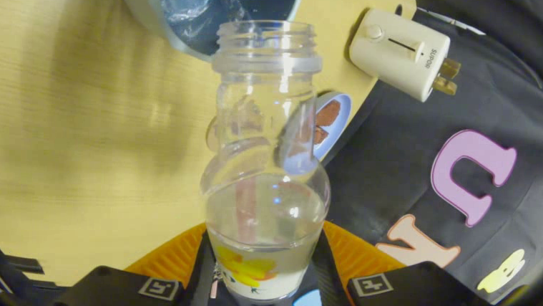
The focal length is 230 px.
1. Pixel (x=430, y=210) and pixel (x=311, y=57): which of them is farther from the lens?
Pixel (x=430, y=210).
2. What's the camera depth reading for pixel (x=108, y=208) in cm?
It's roughly 26.1 cm from the lens.
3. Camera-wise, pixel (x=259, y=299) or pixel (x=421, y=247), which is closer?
I'd say pixel (x=259, y=299).
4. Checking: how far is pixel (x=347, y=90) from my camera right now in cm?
48.9 cm or so.
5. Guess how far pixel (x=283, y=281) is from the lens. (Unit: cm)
That's 11.7 cm.
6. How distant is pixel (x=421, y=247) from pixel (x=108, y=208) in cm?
Around 83.0 cm, point to point.
